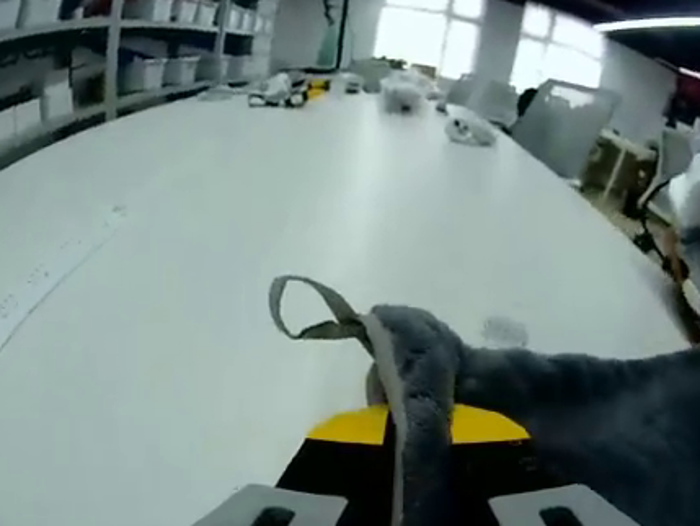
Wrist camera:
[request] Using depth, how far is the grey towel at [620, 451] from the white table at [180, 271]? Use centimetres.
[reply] Just about 28.9 centimetres.
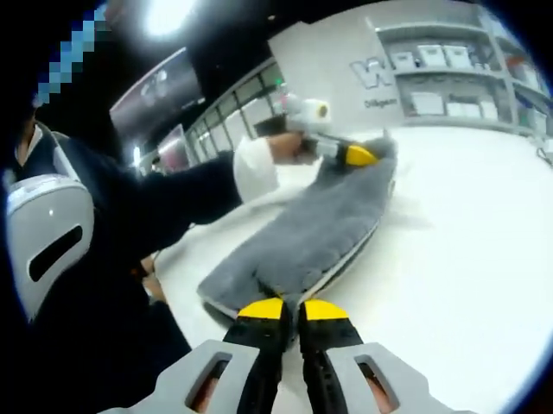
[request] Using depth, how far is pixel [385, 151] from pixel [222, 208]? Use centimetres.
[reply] Just about 31.2 centimetres.
